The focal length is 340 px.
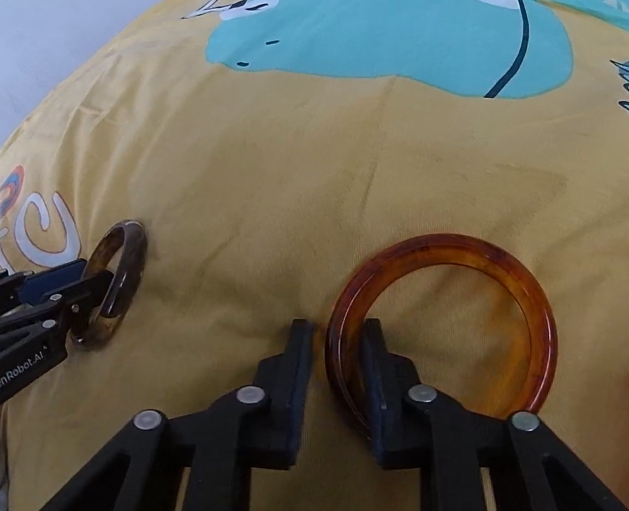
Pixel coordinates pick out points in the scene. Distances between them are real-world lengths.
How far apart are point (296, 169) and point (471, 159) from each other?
7.3 cm

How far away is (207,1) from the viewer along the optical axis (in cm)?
39.2

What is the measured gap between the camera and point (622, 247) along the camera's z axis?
8.5cm

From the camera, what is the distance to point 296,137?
15.1 centimetres

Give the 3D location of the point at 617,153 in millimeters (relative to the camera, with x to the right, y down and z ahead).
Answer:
(138, -46, 102)

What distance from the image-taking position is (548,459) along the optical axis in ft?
0.162

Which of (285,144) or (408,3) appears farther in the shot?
(408,3)

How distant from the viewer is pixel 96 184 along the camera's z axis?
0.192 m

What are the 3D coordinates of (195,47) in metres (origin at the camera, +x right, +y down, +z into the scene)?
(-0.117, -0.195, 0.262)

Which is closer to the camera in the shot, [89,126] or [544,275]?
[544,275]

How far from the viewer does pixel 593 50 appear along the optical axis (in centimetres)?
13.9

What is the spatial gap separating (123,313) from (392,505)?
5.14 inches

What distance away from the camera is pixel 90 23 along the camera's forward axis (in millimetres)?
944

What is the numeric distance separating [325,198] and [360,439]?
8.7 cm

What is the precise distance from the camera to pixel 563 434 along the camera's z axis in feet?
0.223

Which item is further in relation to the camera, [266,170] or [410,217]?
[266,170]

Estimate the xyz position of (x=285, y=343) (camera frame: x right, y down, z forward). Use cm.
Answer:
(-1.0, 2.9, 10.9)

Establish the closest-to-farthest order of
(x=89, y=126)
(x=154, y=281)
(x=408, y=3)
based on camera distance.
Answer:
(x=154, y=281)
(x=408, y=3)
(x=89, y=126)

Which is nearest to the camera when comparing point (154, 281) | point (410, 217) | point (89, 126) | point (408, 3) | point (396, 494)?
point (396, 494)

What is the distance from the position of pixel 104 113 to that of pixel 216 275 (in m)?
0.234

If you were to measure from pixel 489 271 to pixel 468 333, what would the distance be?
0.021 m

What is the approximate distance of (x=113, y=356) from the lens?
12.7cm

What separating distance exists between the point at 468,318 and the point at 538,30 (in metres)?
0.225
